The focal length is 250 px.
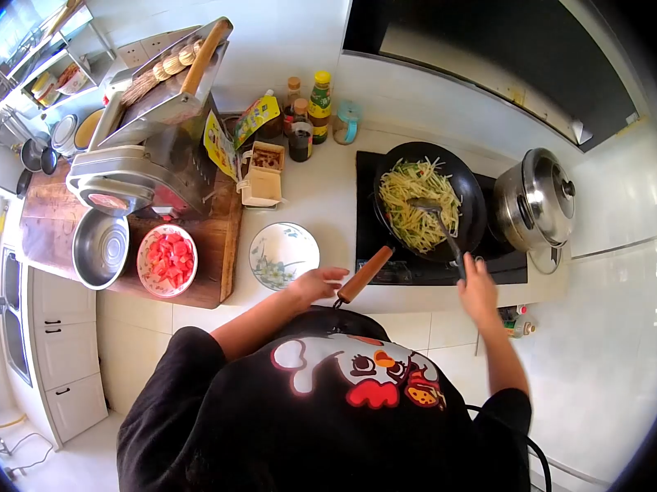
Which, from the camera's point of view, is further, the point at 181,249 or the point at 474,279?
the point at 181,249

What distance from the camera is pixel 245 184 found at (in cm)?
59.5

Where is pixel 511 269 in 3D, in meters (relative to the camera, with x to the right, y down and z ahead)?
(0.729, 0.096, 0.809)

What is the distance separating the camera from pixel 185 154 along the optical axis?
45.0 cm

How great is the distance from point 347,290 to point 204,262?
15.28 inches

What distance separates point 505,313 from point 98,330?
268.8 centimetres

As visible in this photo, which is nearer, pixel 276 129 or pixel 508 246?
pixel 276 129

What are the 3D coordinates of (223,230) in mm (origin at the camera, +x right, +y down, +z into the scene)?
(-276, -40, 627)

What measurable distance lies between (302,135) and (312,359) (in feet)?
1.751

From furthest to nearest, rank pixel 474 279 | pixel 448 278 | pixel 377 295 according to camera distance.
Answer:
pixel 377 295 → pixel 448 278 → pixel 474 279

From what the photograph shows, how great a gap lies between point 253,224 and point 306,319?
0.351m

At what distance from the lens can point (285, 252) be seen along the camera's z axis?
673mm

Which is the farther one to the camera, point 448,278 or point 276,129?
point 448,278

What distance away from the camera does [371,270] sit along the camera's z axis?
19.83 inches

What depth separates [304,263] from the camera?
2.247 feet

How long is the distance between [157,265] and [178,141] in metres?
0.317

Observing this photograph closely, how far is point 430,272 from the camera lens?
0.714 metres

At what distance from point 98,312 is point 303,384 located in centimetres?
167.6

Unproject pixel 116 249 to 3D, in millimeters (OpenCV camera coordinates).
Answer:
(-633, 14, 558)

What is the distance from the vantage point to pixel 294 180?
704mm

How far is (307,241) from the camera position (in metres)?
0.670

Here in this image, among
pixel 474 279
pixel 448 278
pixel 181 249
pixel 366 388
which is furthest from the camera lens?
pixel 448 278

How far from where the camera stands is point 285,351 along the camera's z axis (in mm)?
232
